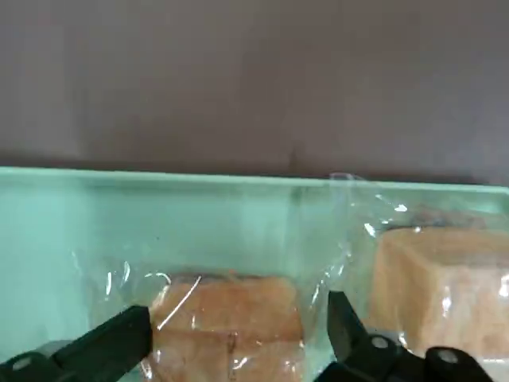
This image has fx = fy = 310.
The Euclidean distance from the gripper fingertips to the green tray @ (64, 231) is 0.09 meters.
